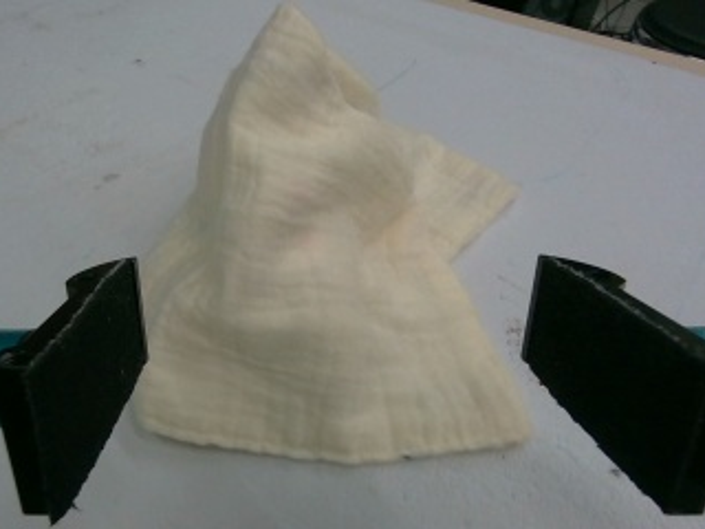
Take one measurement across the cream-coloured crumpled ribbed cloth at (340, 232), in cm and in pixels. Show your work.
True span: about 14.3 cm
Edges: (330, 458), (349, 66)
Apparent span = sqrt((349 - 330)^2 + (458 - 66)^2) = 392 px
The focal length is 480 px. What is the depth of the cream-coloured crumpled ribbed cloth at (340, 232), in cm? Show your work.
Distance from the camera = focal length * true span / apparent span = 480 * 14.3 / 392 = 17.5 cm
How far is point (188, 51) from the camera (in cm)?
37.3
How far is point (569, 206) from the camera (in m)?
0.241
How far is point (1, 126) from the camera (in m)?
0.306
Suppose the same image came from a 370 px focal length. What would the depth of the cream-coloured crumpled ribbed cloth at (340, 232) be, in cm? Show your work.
Distance from the camera = focal length * true span / apparent span = 370 * 14.3 / 392 = 13.5 cm
